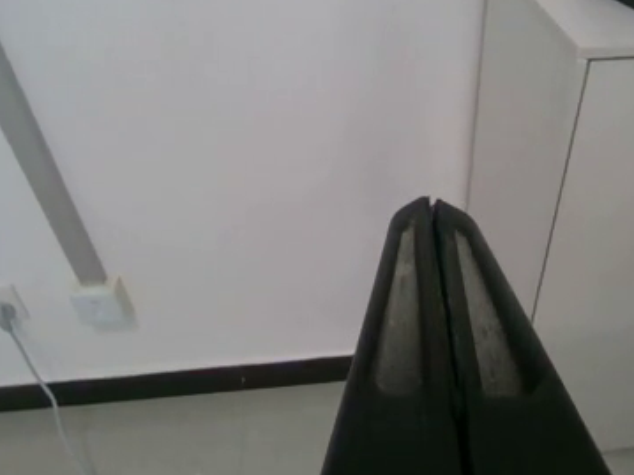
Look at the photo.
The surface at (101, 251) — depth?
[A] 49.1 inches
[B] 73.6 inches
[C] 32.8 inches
C
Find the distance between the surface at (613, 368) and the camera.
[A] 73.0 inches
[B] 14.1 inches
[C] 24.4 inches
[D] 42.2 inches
C
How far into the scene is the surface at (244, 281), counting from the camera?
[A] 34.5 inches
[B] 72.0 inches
A
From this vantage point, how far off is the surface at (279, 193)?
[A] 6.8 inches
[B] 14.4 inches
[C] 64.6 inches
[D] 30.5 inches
D
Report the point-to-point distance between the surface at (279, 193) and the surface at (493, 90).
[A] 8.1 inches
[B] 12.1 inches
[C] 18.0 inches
B
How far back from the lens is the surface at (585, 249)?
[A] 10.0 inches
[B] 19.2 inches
B
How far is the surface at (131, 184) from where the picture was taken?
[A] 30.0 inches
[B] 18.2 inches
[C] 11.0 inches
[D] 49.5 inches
A
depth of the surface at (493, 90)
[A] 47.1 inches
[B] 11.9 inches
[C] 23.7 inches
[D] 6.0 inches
C
